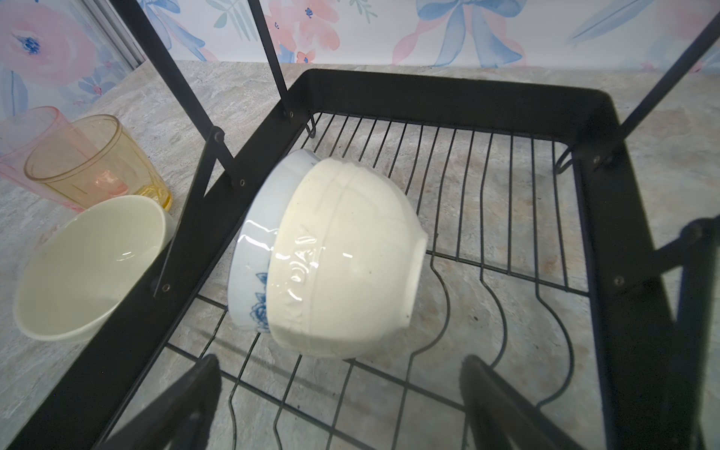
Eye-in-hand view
1. What distance is pixel (388, 92) from the camera at?
Approximately 0.27m.
2. Please tell me the depth of pixel (562, 293) as seen from the camera.
Approximately 0.19m.
3. How far is pixel (363, 200) from where the picture was taken?
Approximately 0.12m.
4. What's farther from the viewpoint: pixel (68, 344) or pixel (377, 193)?
Pixel (68, 344).
5. What's the camera's distance to pixel (149, 58)?
Approximately 0.14m.
6. How far would I have to move to get from pixel (149, 58) to pixel (609, 238) in a straight line?
Approximately 0.29m.
7. How far does pixel (609, 238) lie from the point of view of this shot?
Approximately 0.16m.
